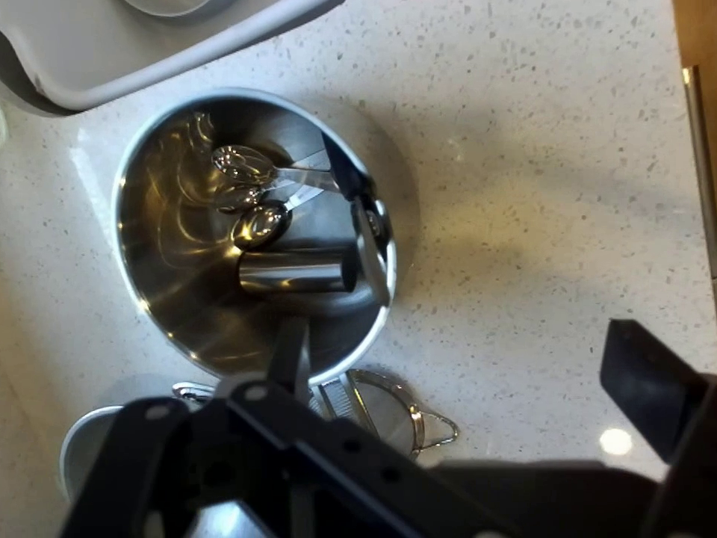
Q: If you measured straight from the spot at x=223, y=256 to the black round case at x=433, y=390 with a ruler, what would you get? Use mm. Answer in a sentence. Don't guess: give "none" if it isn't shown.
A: none
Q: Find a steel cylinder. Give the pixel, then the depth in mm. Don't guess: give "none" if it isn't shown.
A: x=296, y=271, 370 mm
